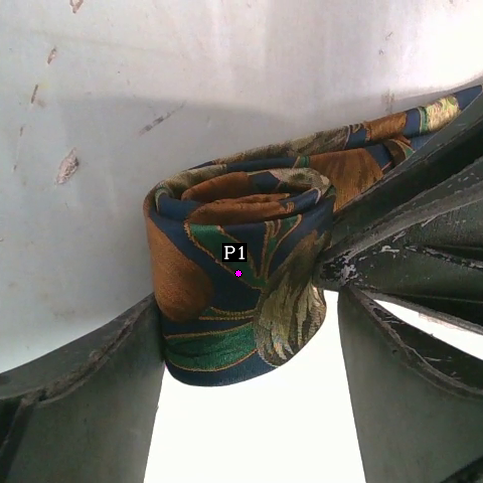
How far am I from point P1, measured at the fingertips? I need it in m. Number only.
0.036
